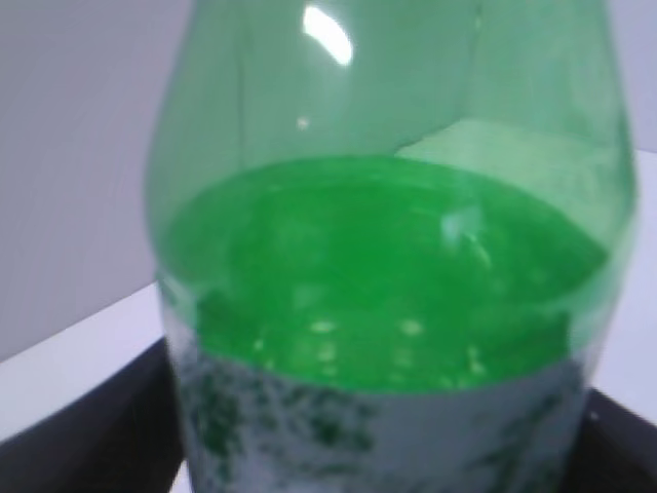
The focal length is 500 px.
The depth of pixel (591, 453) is 7cm.
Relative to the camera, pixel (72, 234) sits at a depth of 27cm.
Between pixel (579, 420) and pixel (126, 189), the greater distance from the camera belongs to pixel (126, 189).
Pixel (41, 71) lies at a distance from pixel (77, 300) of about 11cm.
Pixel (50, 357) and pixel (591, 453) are 20cm apart.
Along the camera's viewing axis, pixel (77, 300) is 26cm out.
